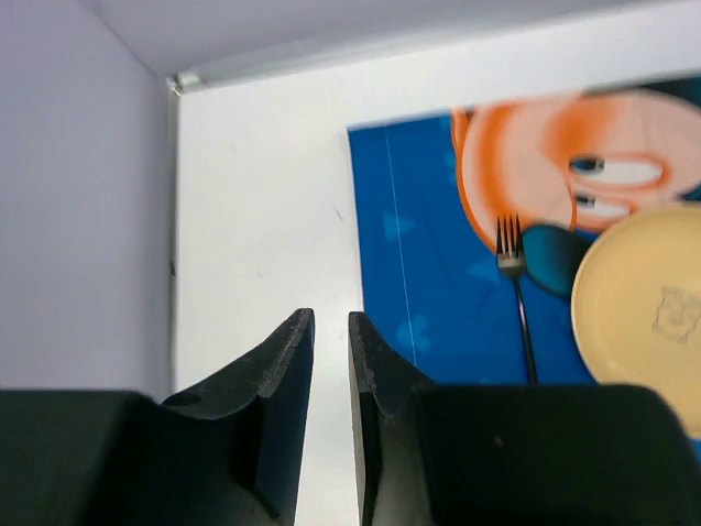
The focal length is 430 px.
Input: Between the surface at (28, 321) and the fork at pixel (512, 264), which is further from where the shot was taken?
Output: fork at pixel (512, 264)
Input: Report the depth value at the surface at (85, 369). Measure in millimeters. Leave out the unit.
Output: 387
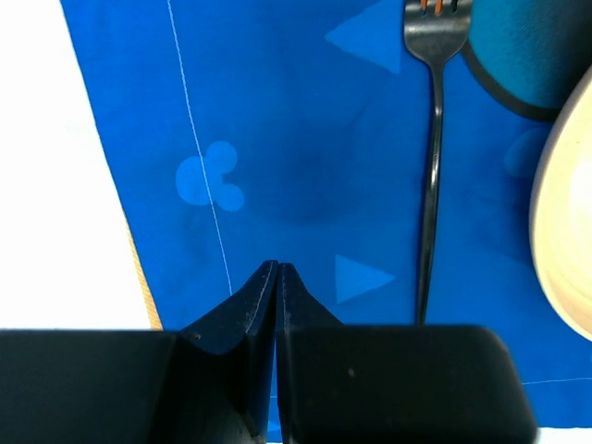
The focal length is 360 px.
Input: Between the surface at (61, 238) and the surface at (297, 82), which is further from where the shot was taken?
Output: surface at (61, 238)
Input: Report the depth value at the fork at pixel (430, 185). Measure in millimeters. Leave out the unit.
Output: 170
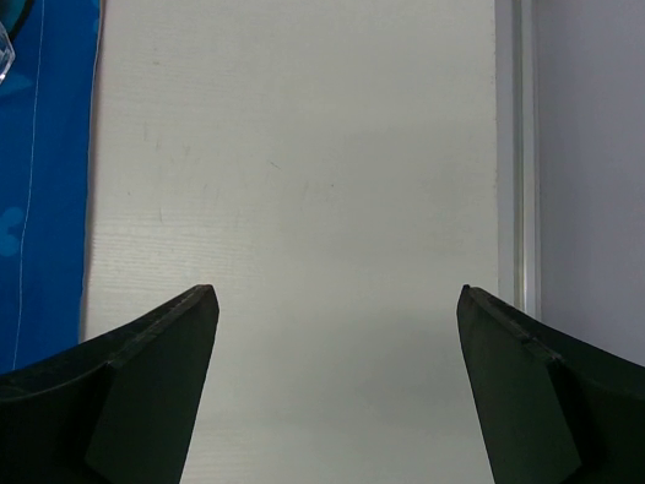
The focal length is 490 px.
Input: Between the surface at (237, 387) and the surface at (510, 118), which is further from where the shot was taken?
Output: surface at (510, 118)
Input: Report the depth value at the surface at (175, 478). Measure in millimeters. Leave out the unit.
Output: 116
